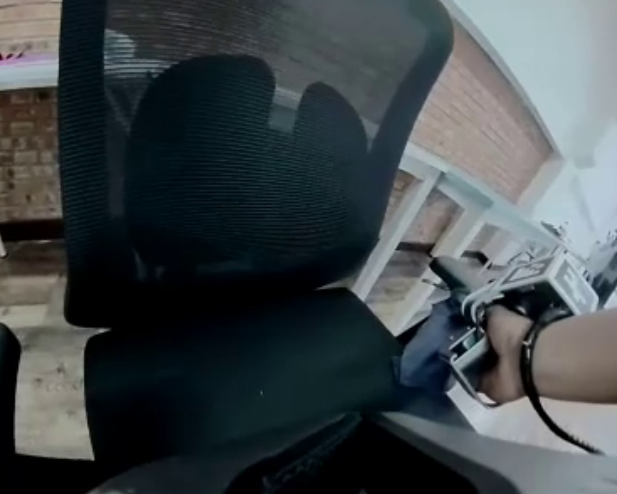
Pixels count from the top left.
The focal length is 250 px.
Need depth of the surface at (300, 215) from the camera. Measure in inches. ~13.7 in
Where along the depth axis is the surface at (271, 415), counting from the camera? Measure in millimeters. ~275 mm
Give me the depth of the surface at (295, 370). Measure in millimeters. ~338 mm
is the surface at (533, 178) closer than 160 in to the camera yes
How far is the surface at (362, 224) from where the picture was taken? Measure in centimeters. ~41.0 cm
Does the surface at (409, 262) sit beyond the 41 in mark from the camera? yes
